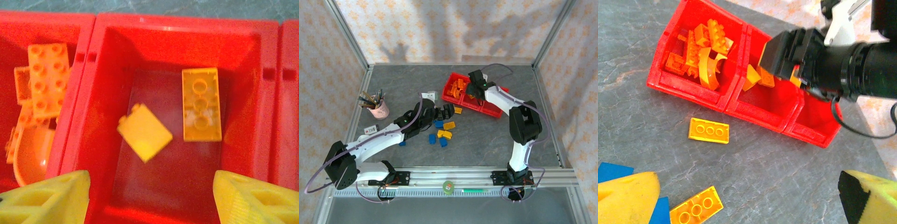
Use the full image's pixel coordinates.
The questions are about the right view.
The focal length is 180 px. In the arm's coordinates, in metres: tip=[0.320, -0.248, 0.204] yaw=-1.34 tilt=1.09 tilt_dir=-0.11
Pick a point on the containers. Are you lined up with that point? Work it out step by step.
Containers: pixel (687, 89)
Spot straight below the gripper: (670, 204)
Gap right in the image ≈ -0.014 m (measured parallel to the ground, though from here the point appears right of the landing spot)
Gap up in the image ≈ 0.152 m
Image right, in the arm's axes = (cos(yaw), sin(yaw)) = (cos(-1.34), sin(-1.34)) = (0.229, -0.973)
Image up, in the arm's axes = (-sin(yaw), cos(yaw)) = (0.973, 0.229)
Move = gap right × image right + gap up × image up = -0.014 × (0.229, -0.973) + 0.152 × (0.973, 0.229) = (0.145, 0.048) m
Goal = tip + move = (0.320, -0.248) + (0.145, 0.048) = (0.465, -0.200) m
Length of the move = √(0.145² + 0.048²) = 0.153 m
Lined up (within 0.02 m)? 0.153 ≥ 0.02, so no
